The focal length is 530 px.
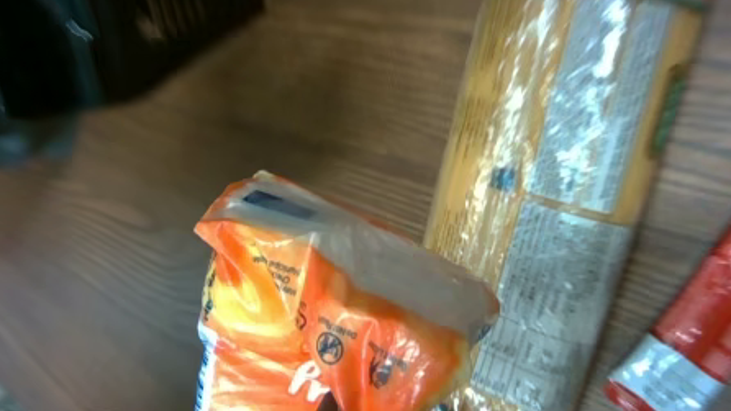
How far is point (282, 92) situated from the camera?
33.0 centimetres

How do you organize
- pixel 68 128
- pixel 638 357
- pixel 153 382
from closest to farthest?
pixel 638 357 < pixel 153 382 < pixel 68 128

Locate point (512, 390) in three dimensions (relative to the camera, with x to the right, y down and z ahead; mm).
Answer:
(59, 75, 209)

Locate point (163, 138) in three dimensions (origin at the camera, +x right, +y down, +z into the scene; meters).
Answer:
(-0.151, -0.050, 0.405)

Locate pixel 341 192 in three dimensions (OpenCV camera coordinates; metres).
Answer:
(-0.013, -0.007, 0.301)

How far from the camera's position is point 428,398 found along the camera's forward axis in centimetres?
7.2

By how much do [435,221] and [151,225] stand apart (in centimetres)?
26.5

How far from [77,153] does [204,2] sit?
0.36m

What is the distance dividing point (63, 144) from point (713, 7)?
20.18 inches

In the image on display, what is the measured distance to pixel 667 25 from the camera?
18.2 centimetres

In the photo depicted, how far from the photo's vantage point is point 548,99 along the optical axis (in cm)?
19.9

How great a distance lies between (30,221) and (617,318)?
55.5 centimetres

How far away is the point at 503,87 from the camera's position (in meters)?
0.21

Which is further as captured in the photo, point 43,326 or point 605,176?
point 43,326

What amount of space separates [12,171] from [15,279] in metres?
0.12

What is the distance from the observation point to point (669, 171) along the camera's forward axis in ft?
0.67

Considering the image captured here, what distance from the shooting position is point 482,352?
0.22 m

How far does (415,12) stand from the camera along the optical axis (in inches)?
10.75

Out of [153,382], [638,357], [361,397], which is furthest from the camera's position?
[153,382]

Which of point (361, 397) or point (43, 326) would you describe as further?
point (43, 326)

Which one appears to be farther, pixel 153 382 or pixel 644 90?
pixel 153 382

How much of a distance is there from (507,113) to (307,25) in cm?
15.7

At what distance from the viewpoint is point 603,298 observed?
0.20 metres
